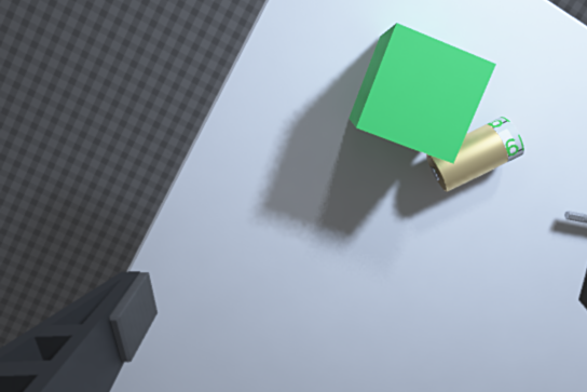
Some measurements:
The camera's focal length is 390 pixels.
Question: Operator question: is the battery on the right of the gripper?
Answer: Yes

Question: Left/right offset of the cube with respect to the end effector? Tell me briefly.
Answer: I'd say 0.035 meters right.

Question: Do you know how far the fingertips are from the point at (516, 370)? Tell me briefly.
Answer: 0.250 meters.

